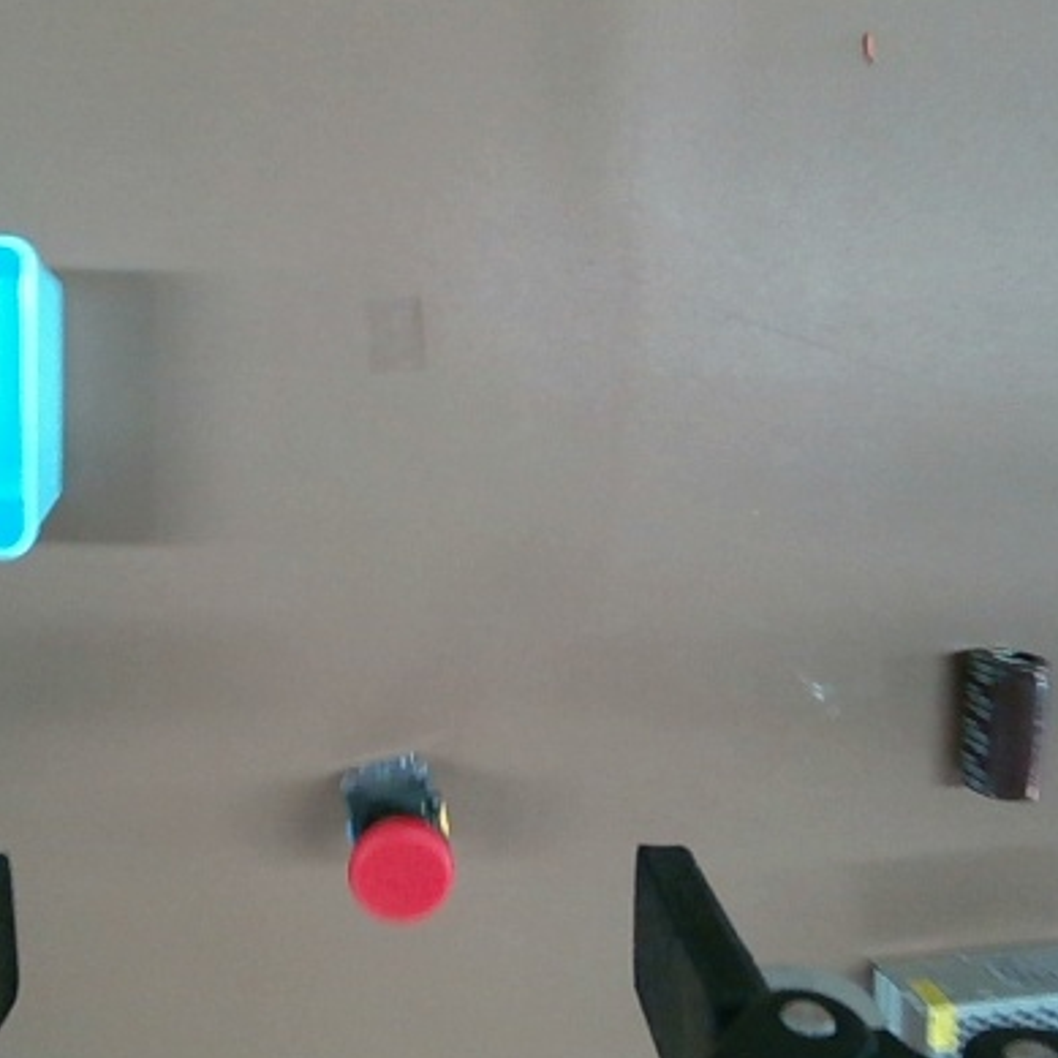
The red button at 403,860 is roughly 1.5 inches across.
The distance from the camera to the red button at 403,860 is 15.0 inches.
